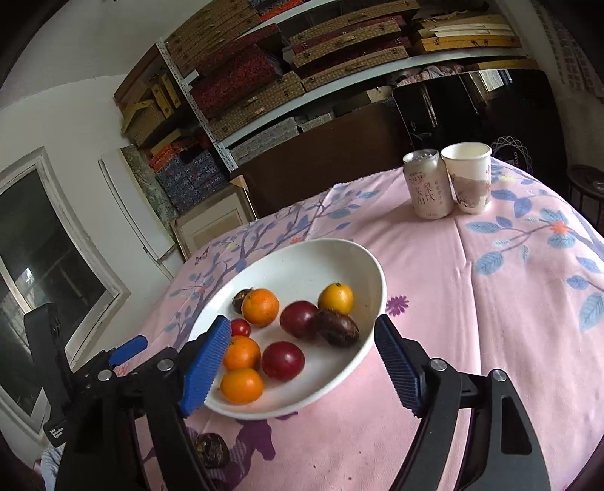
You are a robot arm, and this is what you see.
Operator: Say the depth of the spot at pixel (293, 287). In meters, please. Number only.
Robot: 0.319
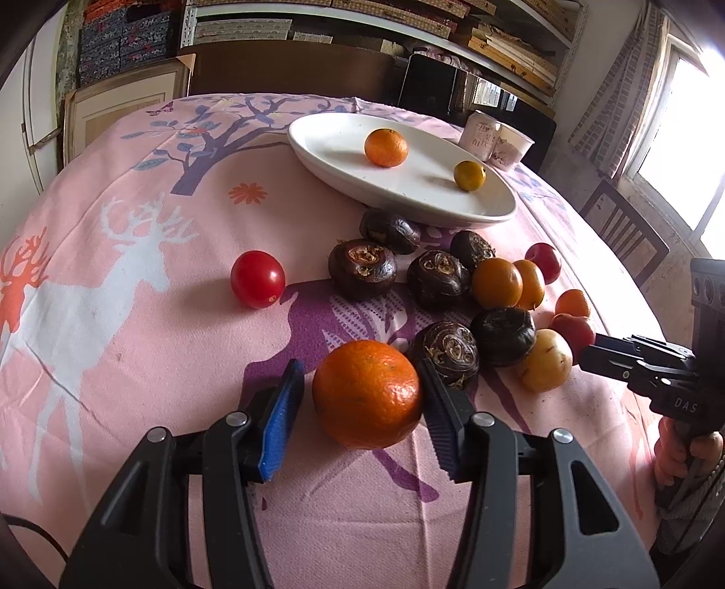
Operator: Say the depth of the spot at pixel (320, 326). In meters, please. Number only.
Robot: 0.147
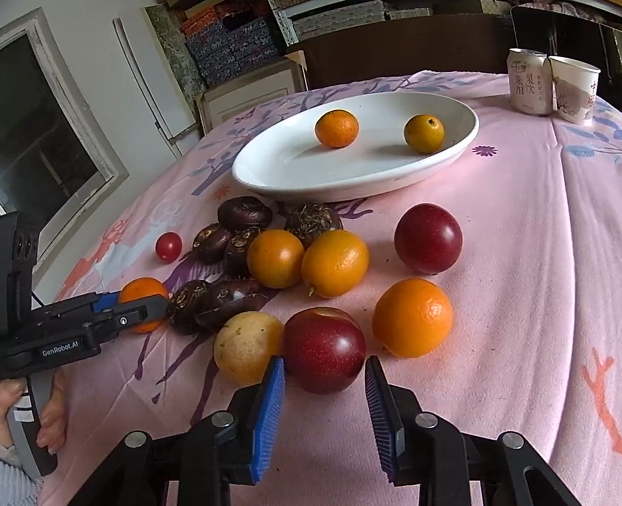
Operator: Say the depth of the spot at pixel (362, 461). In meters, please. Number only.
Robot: 0.100
